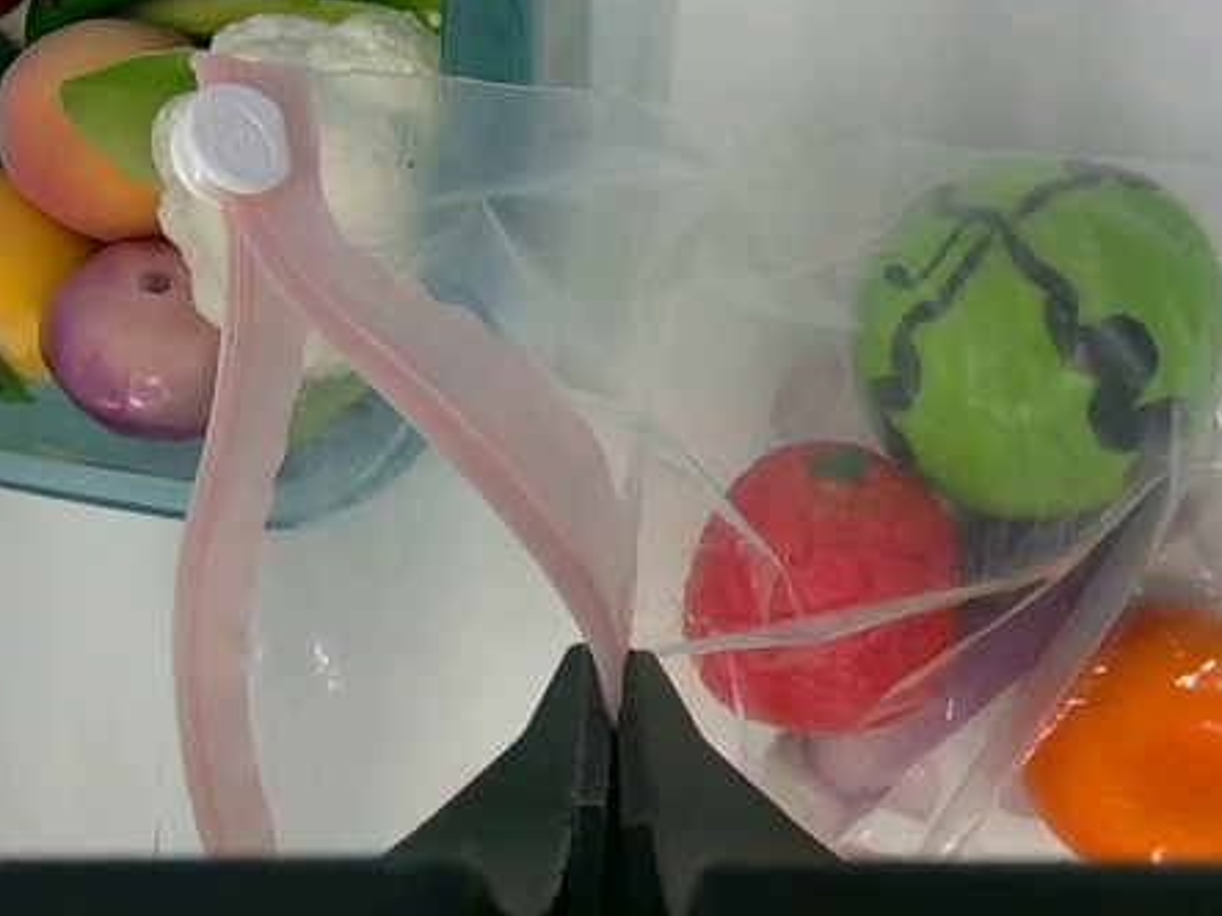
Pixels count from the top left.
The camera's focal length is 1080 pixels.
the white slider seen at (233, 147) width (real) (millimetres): 15
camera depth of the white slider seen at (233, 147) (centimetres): 14.5
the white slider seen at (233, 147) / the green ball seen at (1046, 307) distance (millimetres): 171
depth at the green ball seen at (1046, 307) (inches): 9.3
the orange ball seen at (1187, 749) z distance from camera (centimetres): 26.5
